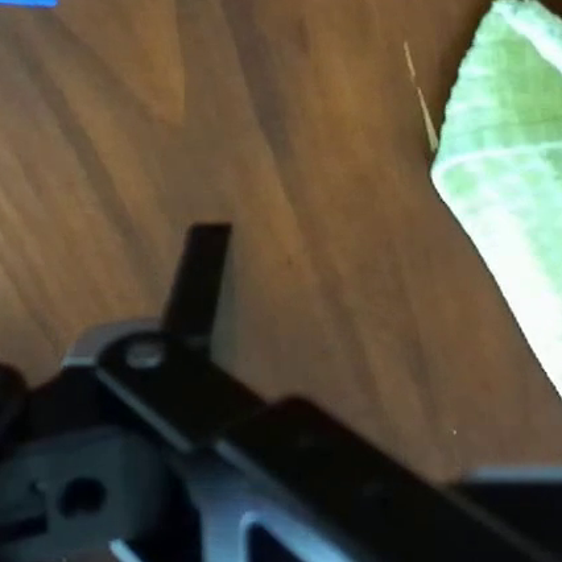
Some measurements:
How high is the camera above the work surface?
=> Approximately 0.278 metres.
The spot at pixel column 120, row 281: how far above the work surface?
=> Approximately 0.000 metres.
